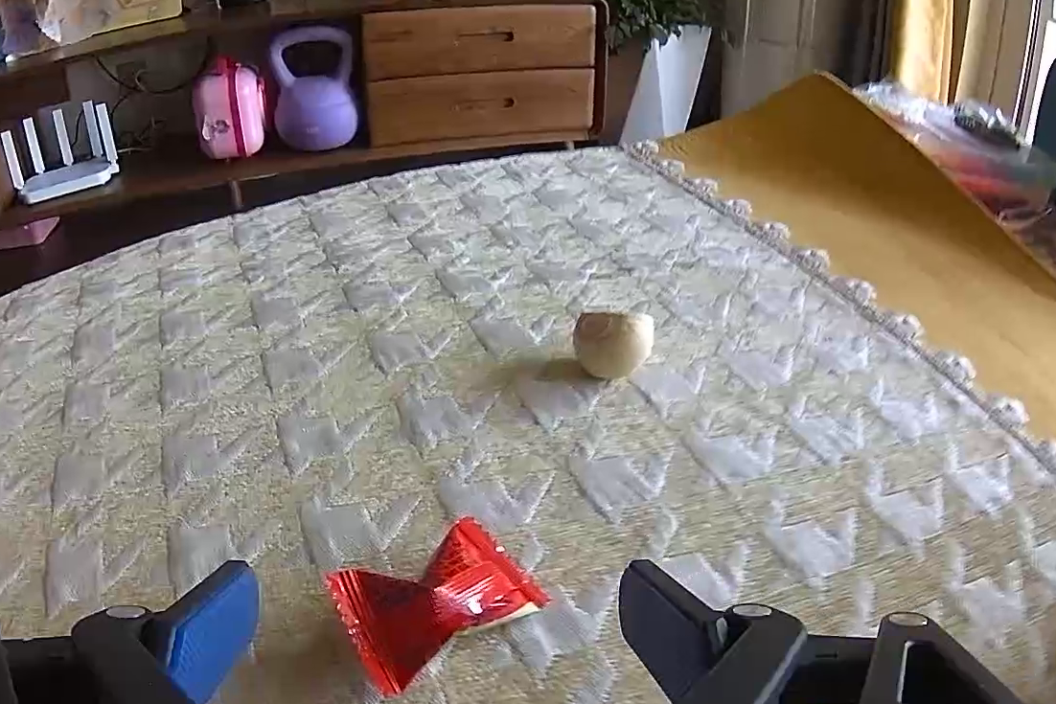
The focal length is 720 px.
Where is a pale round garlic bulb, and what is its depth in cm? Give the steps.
Position in the image: (613, 342)
Edge pixels: (573, 346), (653, 346)
Size in pixels = 653 − 573 = 80 px
Real size ≈ 3.0 cm
Depth = focal length × real size ÷ size in pixels = 720 × 3.0 ÷ 80 = 27.0 cm
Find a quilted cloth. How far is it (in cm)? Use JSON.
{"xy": [217, 374], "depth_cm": 28.2}
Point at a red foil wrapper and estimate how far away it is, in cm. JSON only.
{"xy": [432, 603], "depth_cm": 16.9}
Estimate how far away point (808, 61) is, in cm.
140.4
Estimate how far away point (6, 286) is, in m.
1.408
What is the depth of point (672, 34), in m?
1.394
